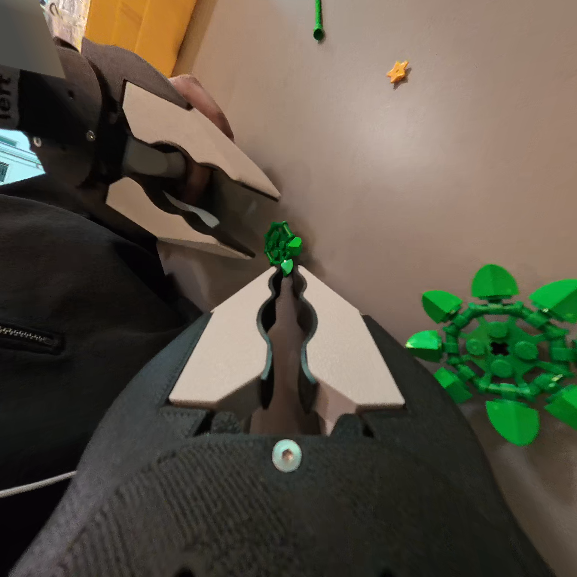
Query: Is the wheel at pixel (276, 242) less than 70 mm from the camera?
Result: no
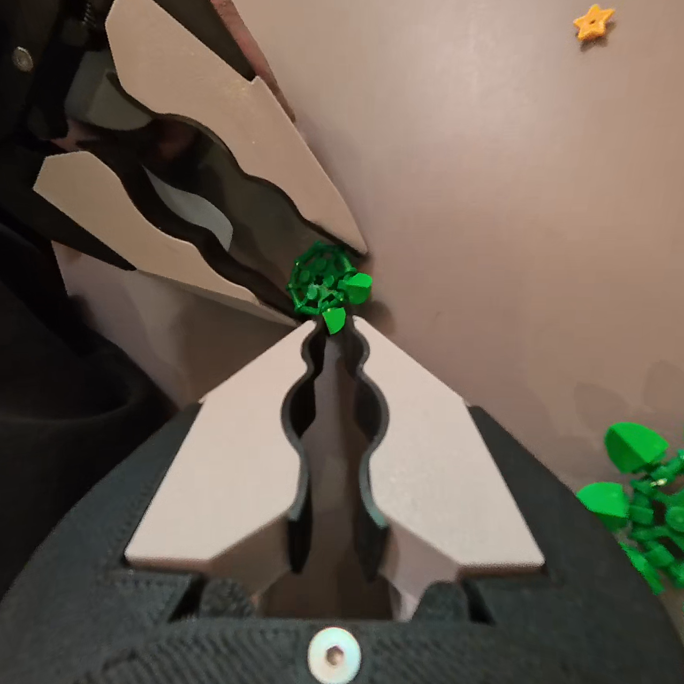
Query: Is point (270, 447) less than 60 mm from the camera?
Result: no
